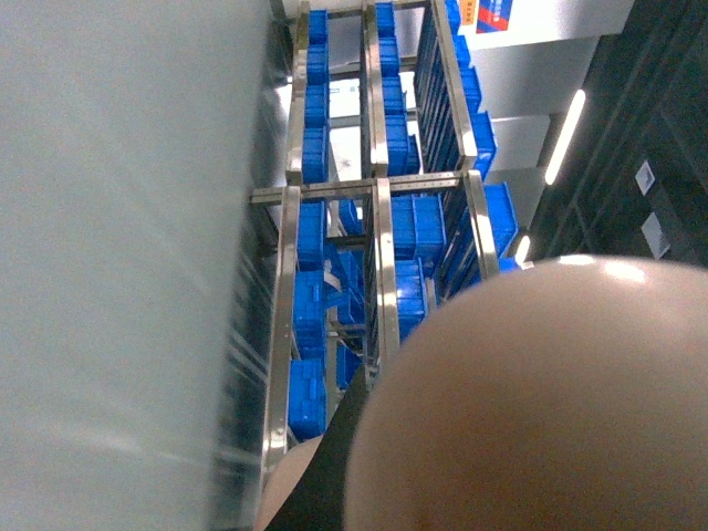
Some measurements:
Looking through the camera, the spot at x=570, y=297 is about 0.070 metres away.
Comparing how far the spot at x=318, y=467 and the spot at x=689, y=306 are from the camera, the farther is the spot at x=318, y=467.
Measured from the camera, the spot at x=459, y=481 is 0.061 metres away.
